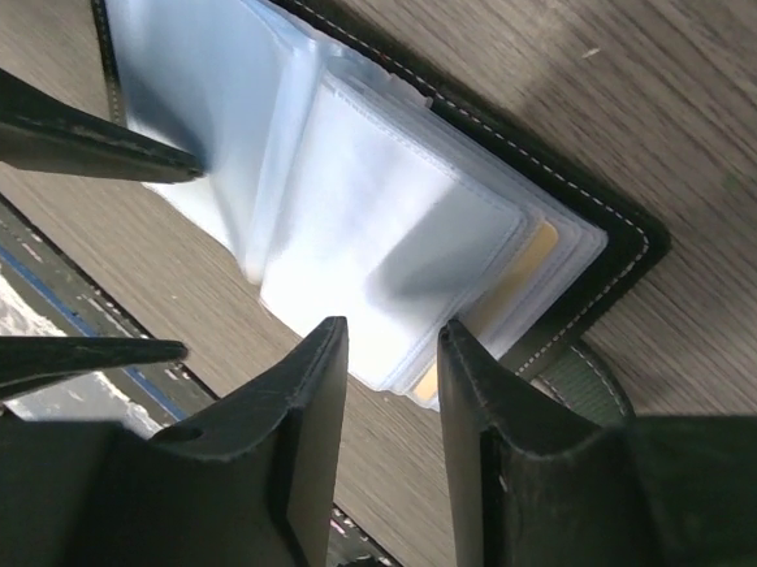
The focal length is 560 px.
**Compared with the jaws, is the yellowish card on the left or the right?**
Confirmed: right.

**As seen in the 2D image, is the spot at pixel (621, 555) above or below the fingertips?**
In the 2D image, the spot at pixel (621, 555) is below the fingertips.

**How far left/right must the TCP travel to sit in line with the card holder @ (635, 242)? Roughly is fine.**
Looks like 5 cm right.

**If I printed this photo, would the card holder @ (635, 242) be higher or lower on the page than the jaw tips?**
The card holder @ (635, 242) is higher in the photo.

